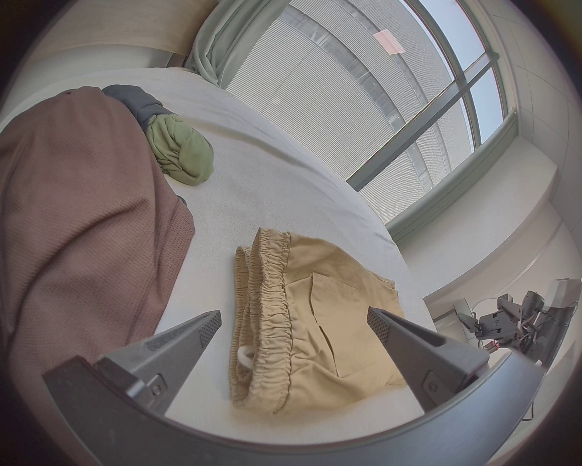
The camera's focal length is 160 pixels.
[INFO] point (359, 321)/point (273, 372) farther from lens: point (359, 321)
[INFO] camera distance difference point (387, 227) vs point (340, 271) (inches): 53
[INFO] further back: point (343, 143) or point (219, 106): point (343, 143)
